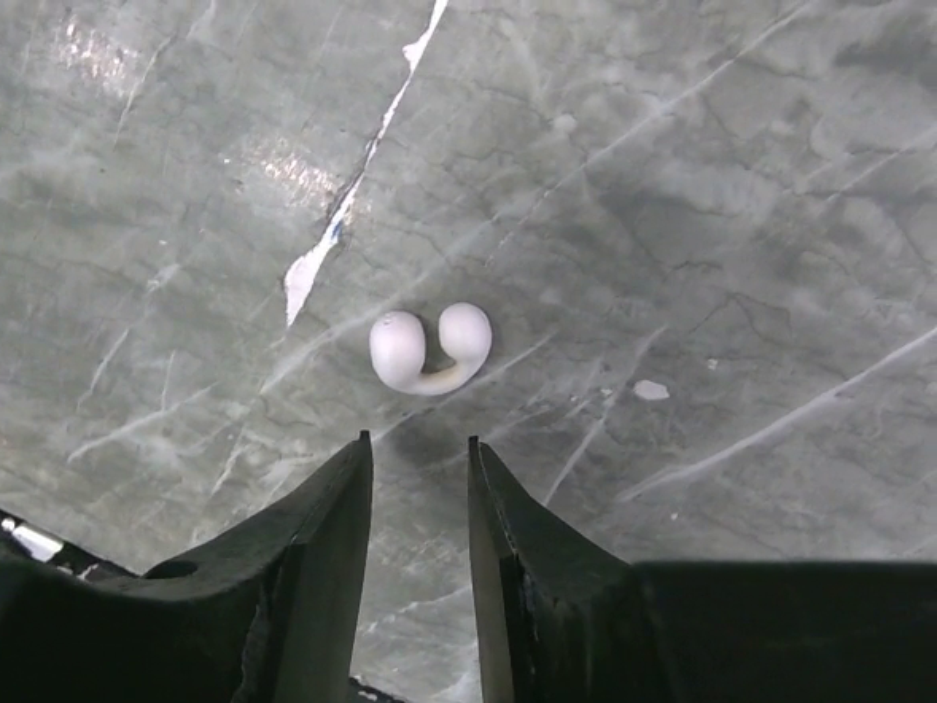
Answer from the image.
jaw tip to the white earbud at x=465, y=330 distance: 3.2 cm.
